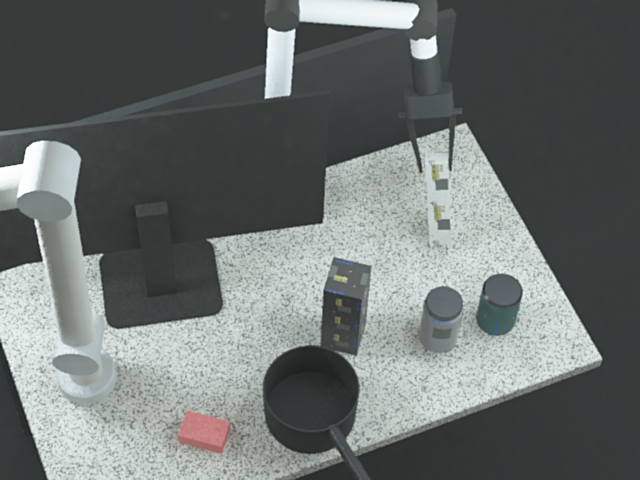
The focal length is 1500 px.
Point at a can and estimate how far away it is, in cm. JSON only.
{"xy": [499, 304], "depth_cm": 269.4}
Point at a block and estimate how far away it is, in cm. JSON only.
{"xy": [204, 432], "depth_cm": 262.9}
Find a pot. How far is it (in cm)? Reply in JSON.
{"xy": [313, 402], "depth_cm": 269.6}
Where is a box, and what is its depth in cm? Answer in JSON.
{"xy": [345, 305], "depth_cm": 261.3}
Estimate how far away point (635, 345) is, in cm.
382.7
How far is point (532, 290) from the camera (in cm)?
284.0
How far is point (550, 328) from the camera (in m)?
2.796
